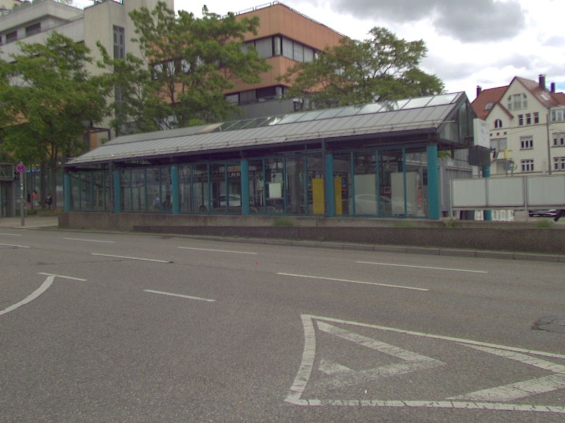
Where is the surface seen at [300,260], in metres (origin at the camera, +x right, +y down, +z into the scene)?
(0.38, 1.05, 12.51)

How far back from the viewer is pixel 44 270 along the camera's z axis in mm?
9906

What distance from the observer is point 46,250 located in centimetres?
1364

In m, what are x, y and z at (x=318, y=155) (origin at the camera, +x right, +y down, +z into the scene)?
(1.35, -2.13, 21.72)

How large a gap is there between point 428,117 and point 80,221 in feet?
53.7

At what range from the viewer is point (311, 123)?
21.5 metres

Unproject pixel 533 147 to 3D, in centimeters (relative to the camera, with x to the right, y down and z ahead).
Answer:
(3356, -848, 7698)

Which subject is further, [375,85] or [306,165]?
[375,85]

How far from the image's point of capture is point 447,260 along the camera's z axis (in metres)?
13.5

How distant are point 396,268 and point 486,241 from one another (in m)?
4.59

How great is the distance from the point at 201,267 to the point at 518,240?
8.21 metres

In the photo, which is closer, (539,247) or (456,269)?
(456,269)

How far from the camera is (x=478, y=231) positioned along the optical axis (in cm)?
1491

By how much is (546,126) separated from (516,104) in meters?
5.24

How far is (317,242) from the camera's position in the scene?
17.4m

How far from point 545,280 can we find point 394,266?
9.72 feet

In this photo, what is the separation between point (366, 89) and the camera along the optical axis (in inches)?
1085

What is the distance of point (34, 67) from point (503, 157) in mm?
62362

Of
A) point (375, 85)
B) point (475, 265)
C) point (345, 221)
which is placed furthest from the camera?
point (375, 85)

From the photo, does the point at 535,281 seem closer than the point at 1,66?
Yes

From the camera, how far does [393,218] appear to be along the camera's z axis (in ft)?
58.3

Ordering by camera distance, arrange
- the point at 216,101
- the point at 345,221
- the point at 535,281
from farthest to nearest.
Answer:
the point at 216,101 > the point at 345,221 > the point at 535,281

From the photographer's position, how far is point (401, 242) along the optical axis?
53.1ft
